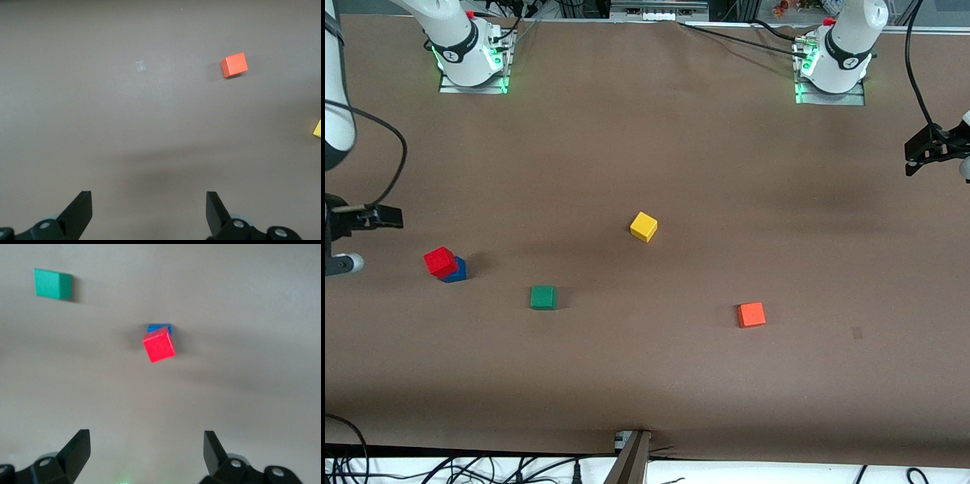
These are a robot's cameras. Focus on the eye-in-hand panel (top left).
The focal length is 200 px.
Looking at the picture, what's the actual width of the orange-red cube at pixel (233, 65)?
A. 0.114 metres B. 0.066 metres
B. 0.066 metres
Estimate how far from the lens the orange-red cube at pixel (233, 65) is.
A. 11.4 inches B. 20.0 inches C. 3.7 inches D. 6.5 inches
B. 20.0 inches
